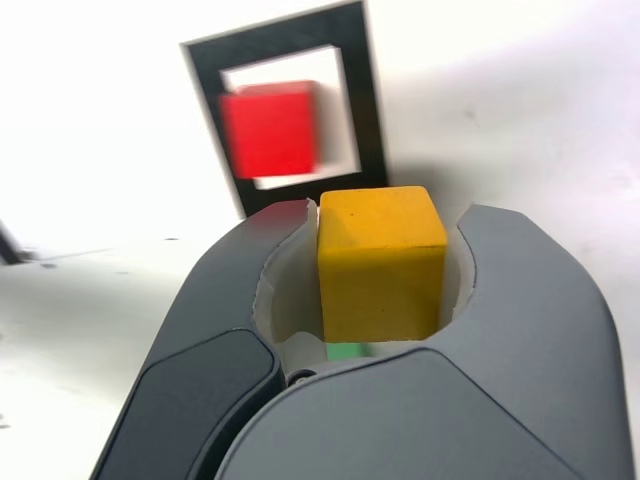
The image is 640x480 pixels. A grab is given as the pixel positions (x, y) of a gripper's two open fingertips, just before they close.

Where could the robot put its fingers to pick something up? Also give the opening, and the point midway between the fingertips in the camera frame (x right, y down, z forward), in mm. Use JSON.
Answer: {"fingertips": [[226, 126], [340, 117]], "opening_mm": 63, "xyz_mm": [-19, -64, 212]}

